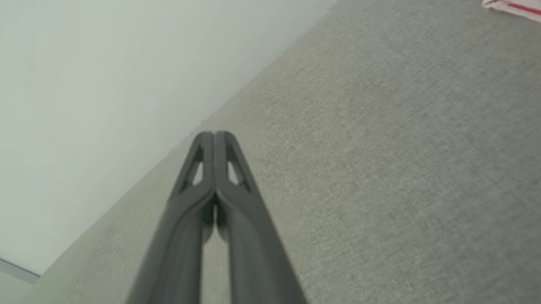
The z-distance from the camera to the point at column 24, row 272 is 98.2 centimeters.
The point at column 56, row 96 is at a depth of 62.4 centimeters.
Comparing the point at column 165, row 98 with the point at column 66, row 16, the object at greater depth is the point at column 165, row 98.
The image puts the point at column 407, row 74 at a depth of 26.0 centimeters.
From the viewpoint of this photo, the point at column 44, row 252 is 92.8 centimeters away.
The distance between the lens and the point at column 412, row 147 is 22.2 centimeters.
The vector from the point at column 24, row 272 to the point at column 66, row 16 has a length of 88.7 centimeters.
